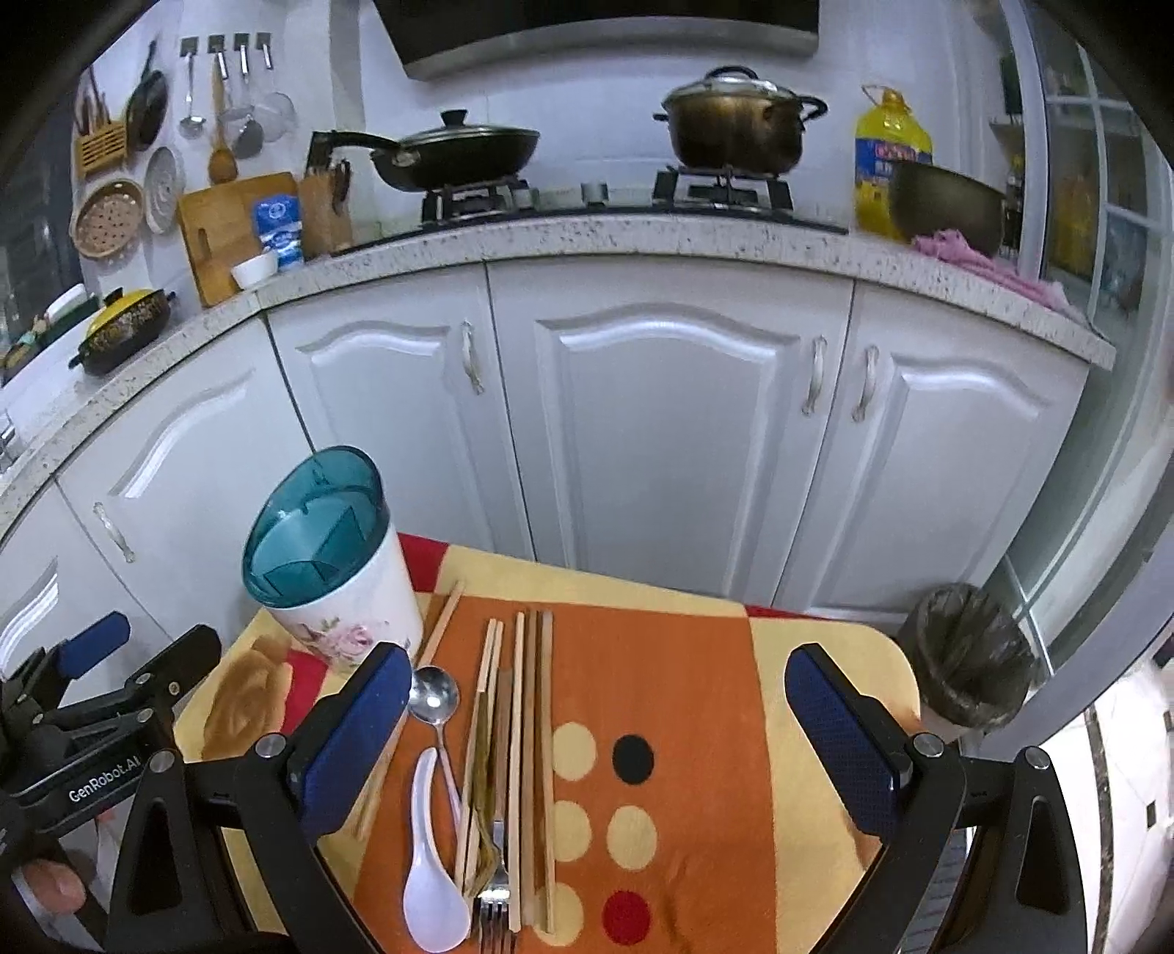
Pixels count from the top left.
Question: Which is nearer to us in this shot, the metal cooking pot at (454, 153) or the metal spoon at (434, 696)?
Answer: metal spoon

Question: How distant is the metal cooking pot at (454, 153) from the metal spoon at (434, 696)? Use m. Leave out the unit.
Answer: 0.759

